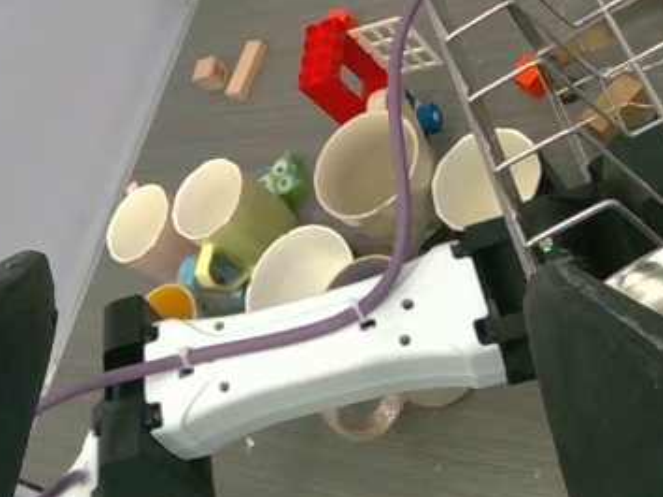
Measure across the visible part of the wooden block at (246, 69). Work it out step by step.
Real span ≈ 7.6 cm
Opposite edges: (233, 97), (260, 42)
Apparent span = √((260 - 233)² + (97 - 42)²) = 61 px
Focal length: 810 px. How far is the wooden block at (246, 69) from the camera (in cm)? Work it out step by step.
Depth = focal length × real span / apparent span = 810 × 7.6 / 61 = 100.9 cm
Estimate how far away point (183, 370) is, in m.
0.414
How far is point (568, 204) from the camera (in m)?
0.404
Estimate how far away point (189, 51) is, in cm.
108.9
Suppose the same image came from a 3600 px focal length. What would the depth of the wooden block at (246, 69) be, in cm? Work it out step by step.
Depth = focal length × real span / apparent span = 3600 × 7.6 / 61 = 448.5 cm
